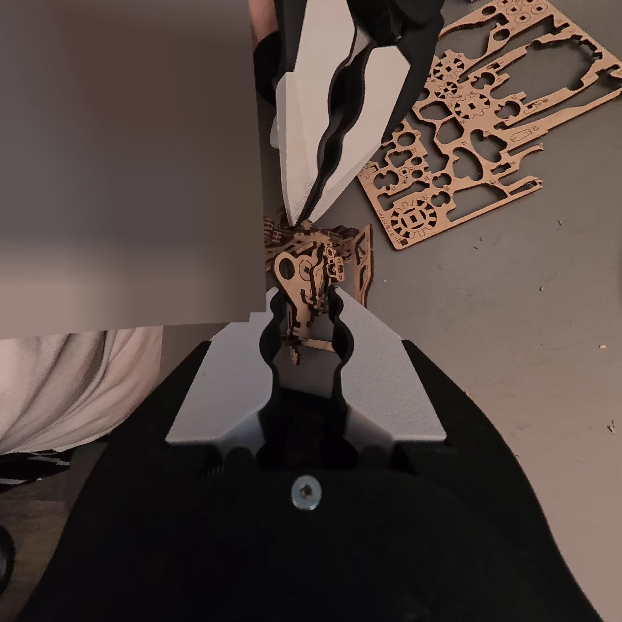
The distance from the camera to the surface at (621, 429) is 13.6 cm.
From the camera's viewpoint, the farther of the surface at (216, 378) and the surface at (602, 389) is the surface at (602, 389).
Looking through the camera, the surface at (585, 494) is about 13.3 cm away.
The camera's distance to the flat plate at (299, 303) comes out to 13.0 cm.
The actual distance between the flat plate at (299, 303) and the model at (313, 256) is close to 2.7 cm.
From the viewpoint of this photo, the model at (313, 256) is 13.8 cm away.
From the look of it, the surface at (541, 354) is 15.2 cm from the camera.
